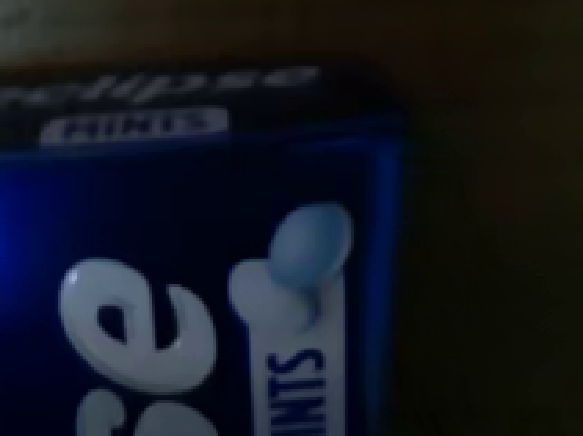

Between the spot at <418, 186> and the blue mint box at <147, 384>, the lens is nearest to the blue mint box at <147, 384>.
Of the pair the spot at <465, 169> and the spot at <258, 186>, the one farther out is the spot at <465, 169>.
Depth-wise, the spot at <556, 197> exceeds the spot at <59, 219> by 1.2 inches.
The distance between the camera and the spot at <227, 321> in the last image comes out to 2.5 inches.
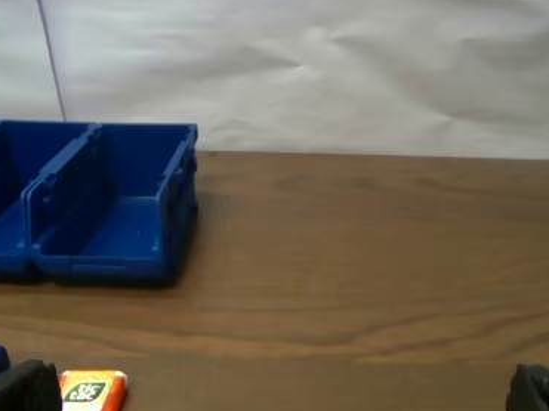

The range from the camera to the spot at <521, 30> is 21.0 inches.
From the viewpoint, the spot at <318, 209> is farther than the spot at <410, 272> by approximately 3.6 inches.
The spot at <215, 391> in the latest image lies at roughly 11.8 inches from the camera.
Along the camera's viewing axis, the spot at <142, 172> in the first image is 2.4 inches out.
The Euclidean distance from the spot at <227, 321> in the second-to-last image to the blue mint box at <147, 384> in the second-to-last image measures 0.3 inches.
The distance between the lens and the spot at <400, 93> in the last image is 22.7 inches.
